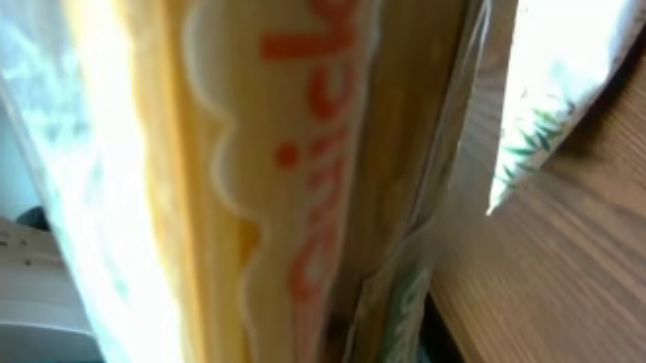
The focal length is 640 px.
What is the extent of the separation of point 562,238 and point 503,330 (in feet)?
0.28

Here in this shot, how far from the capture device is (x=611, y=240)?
0.34 meters

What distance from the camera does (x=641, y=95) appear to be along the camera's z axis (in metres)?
0.33

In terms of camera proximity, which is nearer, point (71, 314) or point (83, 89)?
point (83, 89)

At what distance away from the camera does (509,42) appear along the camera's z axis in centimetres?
42.8

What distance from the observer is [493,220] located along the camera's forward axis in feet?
1.46

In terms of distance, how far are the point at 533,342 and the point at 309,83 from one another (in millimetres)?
381

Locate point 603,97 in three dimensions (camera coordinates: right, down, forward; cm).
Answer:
(14.4, -4.4, 34.8)

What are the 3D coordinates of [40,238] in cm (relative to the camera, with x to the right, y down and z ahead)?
(-19.0, 3.8, 40.9)

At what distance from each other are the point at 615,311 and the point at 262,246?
32.2 cm

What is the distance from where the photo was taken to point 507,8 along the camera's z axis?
1.411 ft

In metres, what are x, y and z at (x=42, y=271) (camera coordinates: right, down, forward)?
(-0.185, 0.060, 0.402)

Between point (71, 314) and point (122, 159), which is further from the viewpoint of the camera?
point (71, 314)

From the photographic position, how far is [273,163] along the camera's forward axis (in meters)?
0.06

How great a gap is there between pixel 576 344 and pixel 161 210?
354 millimetres

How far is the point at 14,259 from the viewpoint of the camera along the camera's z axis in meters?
0.39

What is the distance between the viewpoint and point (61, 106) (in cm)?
5.7

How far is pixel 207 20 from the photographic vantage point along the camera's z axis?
5.2 centimetres
